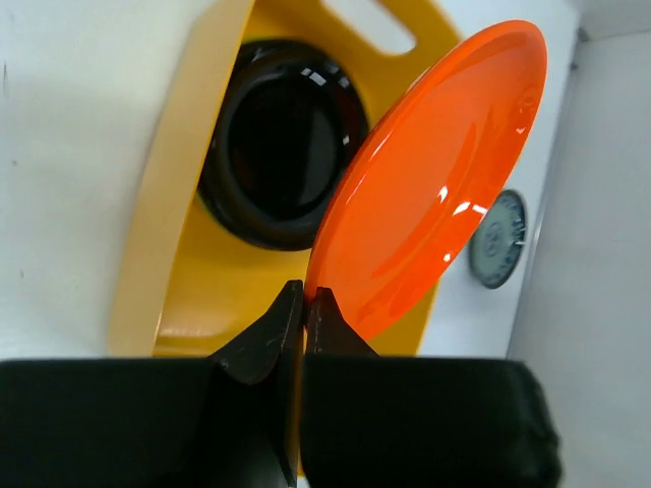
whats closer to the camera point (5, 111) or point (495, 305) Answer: Point (5, 111)
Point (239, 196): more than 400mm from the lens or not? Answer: No
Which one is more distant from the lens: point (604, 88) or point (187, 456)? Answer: Point (604, 88)
